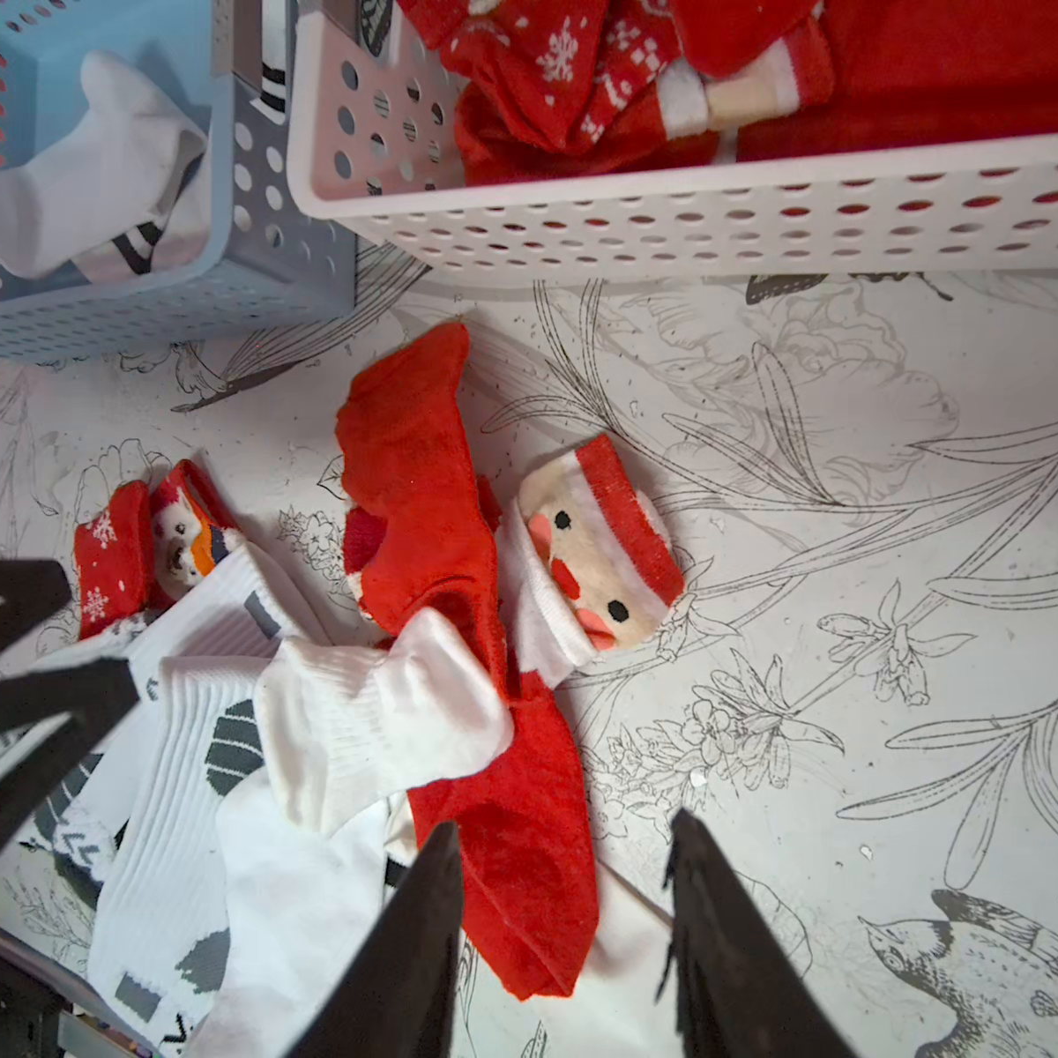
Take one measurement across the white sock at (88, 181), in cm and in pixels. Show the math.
True span ≈ 14.3 cm
Endpoints: (14, 274), (161, 91)
Span in the image = sqrt((161 - 14)^2 + (274 - 91)^2) = 235 px
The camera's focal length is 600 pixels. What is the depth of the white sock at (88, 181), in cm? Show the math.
Depth = focal length * true span / span in the image = 600 * 14.3 / 235 = 36.5 cm
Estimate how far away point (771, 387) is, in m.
0.223
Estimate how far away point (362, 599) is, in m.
0.270
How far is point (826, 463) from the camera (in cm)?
21.5
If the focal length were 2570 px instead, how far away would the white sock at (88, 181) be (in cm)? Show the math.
Depth = focal length * true span / span in the image = 2570 * 14.3 / 235 = 156.4 cm
